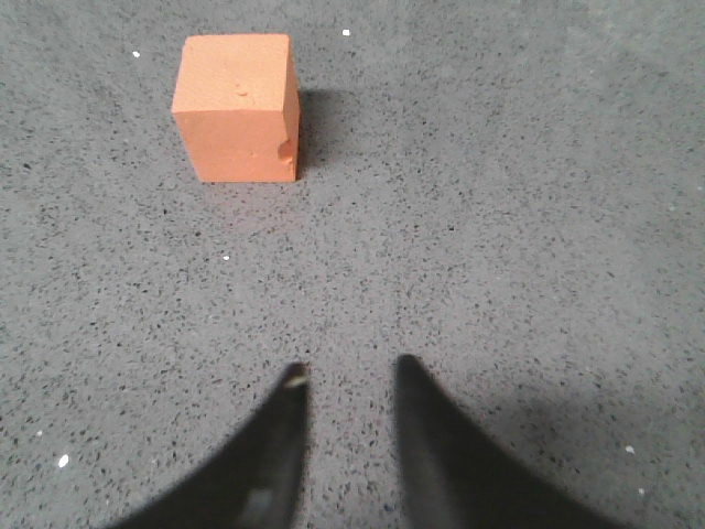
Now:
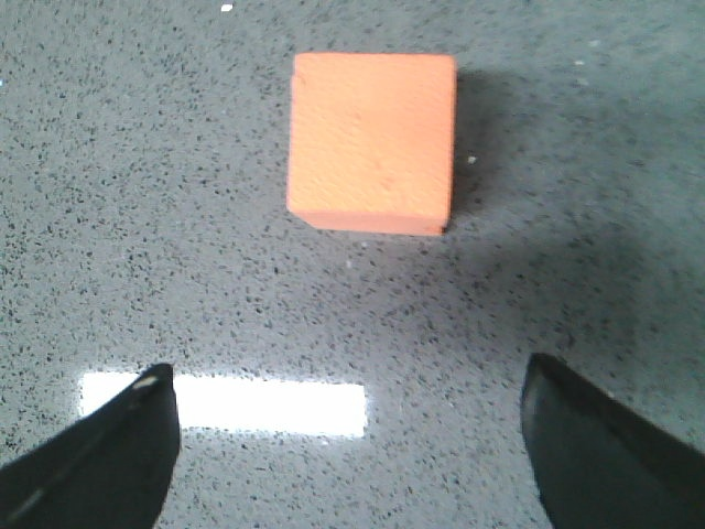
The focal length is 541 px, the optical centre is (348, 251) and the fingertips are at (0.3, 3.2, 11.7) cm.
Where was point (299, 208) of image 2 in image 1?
[179, 110]
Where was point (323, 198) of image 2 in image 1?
[197, 104]
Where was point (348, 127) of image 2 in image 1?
[218, 68]
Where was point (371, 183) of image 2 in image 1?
[232, 94]
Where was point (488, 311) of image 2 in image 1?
[331, 226]
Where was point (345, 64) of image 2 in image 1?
[219, 39]
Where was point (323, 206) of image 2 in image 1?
[196, 108]
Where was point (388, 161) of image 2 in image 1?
[244, 84]
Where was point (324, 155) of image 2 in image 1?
[200, 83]
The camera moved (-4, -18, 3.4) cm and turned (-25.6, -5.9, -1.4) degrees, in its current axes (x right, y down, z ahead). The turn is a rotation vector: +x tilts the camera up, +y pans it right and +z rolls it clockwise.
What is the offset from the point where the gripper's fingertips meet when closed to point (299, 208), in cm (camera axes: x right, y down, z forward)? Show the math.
Match in image 1: (179, 110)
Lens distortion: small
With the camera's turn undone = (179, 110) rotated by (25.6, 5.9, 1.4) degrees = (211, -201)
Shift in y = -201 - 208 = -409 px
Pixels from centre = -201 - 251 = -452 px
Depth = (focal length × move down - pixels from centre × move ahead) / shift = (541 × (-18) - (-452) × 3.4) / (-409) = (-9738 - (-1536.8)) / (-409) = -8201.2 / (-409) = 20.1 cm
Right of the camera = (x - centre x) × depth / focal length = (299 - 348) × 20.1 / 541 = -1.8 cm
Down from the camera = (y - centre y) × depth / focal length = (208 - 251) × 20.1 / 541 = -1.6 cm
Offset = (right, down, depth) - fingertips = (-1.8, -1.6, 20.1) - (0.3, 3.2, 11.7) = (-2.1, -4.8, 8.4) cm
Between the fingers? no
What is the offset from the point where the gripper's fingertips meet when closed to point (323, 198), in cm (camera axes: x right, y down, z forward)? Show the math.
Match in image 1: (197, 104)
Lens distortion: small
With the camera's turn undone = (197, 104) rotated by (25.6, 5.9, 1.4) degrees = (232, -211)
Shift in y = -211 - 198 = -409 px
Pixels from centre = -211 - 251 = -462 px
Depth = (focal length × move down - pixels from centre × move ahead) / shift = (541 × (-18) - (-462) × 3.4) / (-409) = (-9738 - (-1570.8)) / (-409) = -8167.2 / (-409) = 20.0 cm
Right of the camera = (x - centre x) × depth / focal length = (323 - 348) × 20.0 / 541 = -0.9 cm
Down from the camera = (y - centre y) × depth / focal length = (198 - 251) × 20.0 / 541 = -2.0 cm
Offset = (right, down, depth) - fingertips = (-0.9, -2.0, 20.0) - (0.3, 3.2, 11.7) = (-1.2, -5.2, 8.3) cm
Between the fingers? no
